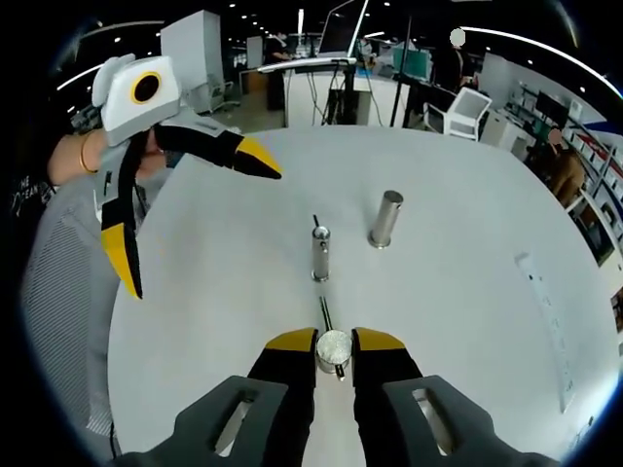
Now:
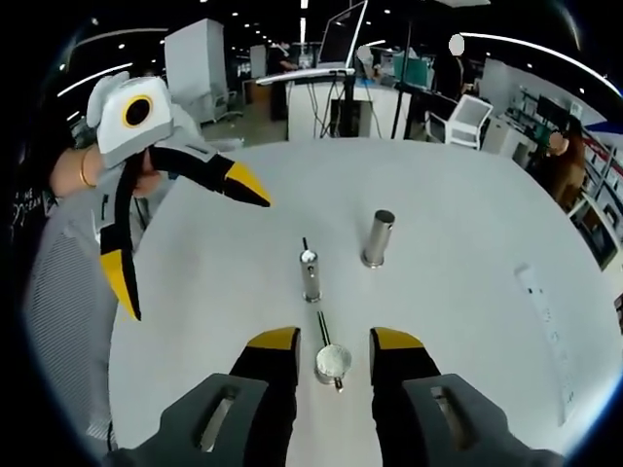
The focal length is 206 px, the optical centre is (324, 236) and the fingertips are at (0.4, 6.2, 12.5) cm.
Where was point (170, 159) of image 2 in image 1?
[177, 137]
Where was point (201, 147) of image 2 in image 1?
[209, 124]
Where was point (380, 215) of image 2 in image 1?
[389, 195]
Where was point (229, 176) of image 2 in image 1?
[239, 150]
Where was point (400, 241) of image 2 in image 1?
[405, 225]
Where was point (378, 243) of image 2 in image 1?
[385, 224]
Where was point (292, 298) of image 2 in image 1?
[300, 279]
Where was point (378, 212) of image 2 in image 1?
[386, 192]
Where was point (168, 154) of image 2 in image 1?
[175, 132]
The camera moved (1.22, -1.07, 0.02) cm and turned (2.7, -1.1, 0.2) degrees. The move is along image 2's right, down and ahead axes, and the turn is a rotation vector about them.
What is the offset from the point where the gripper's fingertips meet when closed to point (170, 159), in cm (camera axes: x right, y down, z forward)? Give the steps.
In image 1: (177, 137)
Lens distortion: too large to triangulate
Estimated depth ≈ 13.7 cm
Right of the camera ≈ -13.9 cm
Down from the camera ≈ -7.0 cm
From the fingertips = (right, down, depth) − fingertips = (-13.9, -7.0, 13.7) − (0.4, 6.2, 12.5) = (-14.3, -13.2, 1.2) cm
Would the fingertips close on that exact spot? no
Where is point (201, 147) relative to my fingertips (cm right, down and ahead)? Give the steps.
In image 1: (209, 124)
Lens distortion: too large to triangulate
Estimated depth ≈ 15.2 cm
Right of the camera ≈ -11.4 cm
Down from the camera ≈ -8.3 cm
From the fingertips = (right, down, depth) − fingertips = (-11.4, -8.3, 15.2) − (0.4, 6.2, 12.5) = (-11.8, -14.5, 2.7) cm
Would the fingertips close on that exact spot? no
